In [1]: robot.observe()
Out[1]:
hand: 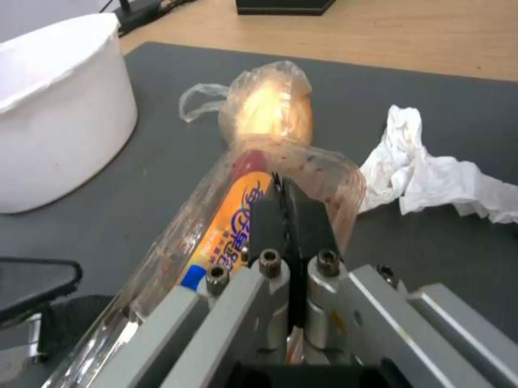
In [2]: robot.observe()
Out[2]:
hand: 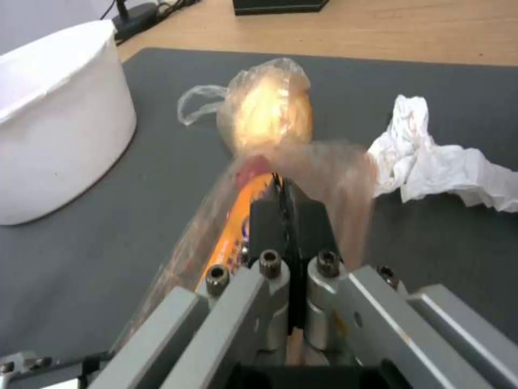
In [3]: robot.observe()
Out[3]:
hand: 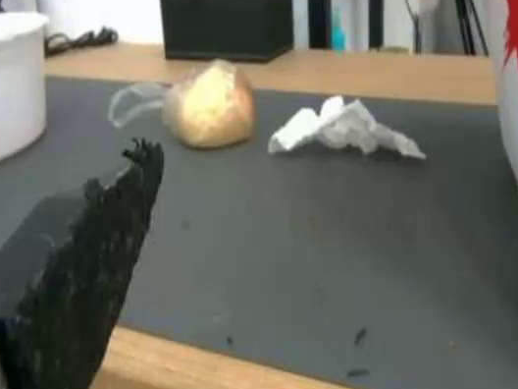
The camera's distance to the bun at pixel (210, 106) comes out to 468mm.
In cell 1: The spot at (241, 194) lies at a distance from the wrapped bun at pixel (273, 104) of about 78mm.
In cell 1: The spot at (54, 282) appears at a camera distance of 92mm.
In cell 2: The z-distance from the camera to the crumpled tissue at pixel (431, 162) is 169mm.
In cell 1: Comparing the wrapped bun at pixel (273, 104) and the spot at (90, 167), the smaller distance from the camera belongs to the wrapped bun at pixel (273, 104).
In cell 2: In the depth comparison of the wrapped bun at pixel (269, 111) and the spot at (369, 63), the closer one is the wrapped bun at pixel (269, 111).
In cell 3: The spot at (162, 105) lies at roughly 540mm from the camera.
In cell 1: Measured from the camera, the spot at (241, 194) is 177mm away.
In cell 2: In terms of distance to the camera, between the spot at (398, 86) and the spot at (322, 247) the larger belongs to the spot at (398, 86).
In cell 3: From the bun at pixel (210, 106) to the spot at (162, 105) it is 94mm.
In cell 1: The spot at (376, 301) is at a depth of 67mm.
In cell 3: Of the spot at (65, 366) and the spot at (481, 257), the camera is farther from the spot at (481, 257).
